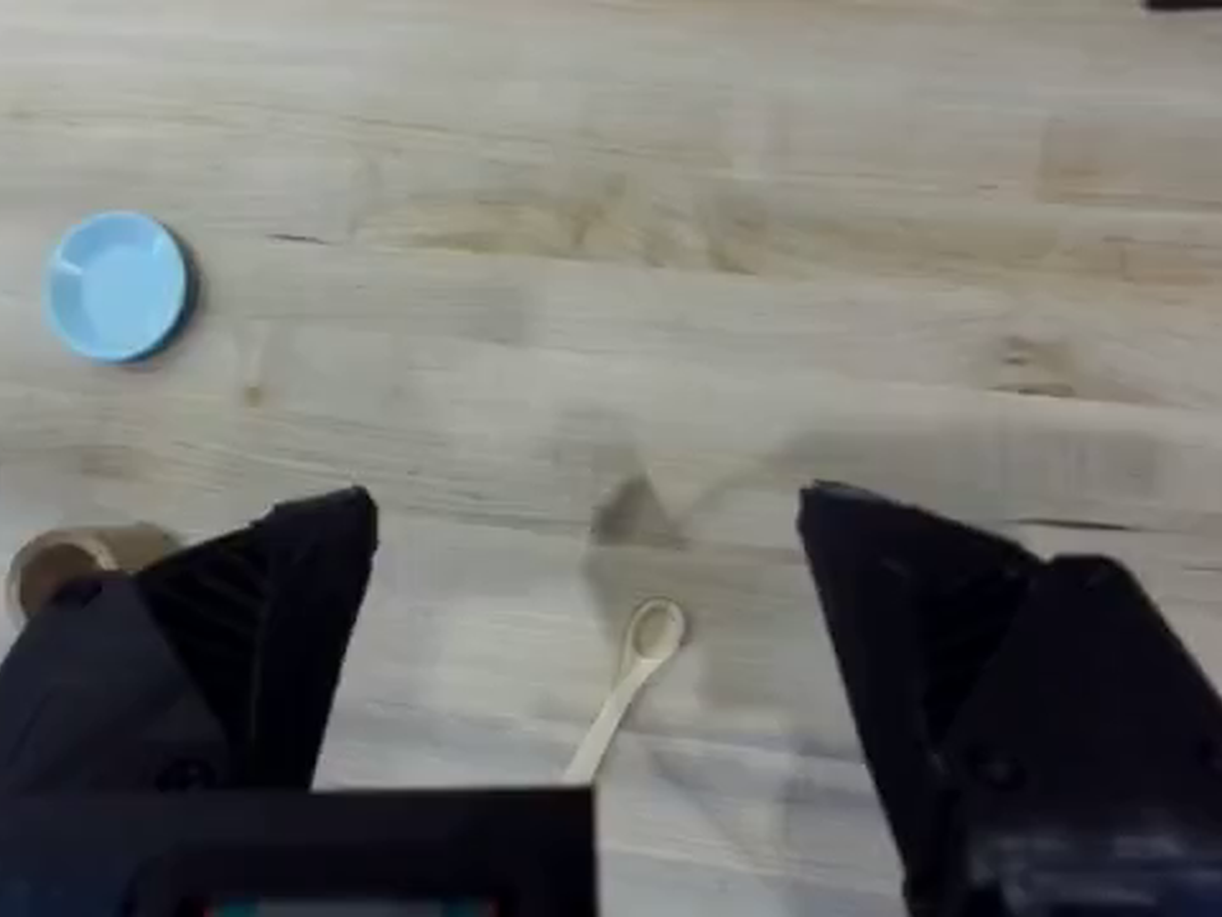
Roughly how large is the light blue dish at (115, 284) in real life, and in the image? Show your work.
Physical span ≈ 7.8 cm
Edges: (117, 212), (117, 360)
Span in pixels = 360 − 212 = 148 px
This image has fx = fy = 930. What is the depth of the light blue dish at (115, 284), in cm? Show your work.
Depth = focal length × physical span / span in pixels = 930 × 7.8 / 148 = 49.0 cm
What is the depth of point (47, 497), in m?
0.496
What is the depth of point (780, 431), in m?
0.448
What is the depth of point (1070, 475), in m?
0.431
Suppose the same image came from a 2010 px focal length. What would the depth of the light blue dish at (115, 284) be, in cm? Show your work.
Depth = focal length × physical span / span in pixels = 2010 × 7.8 / 148 = 105.9 cm
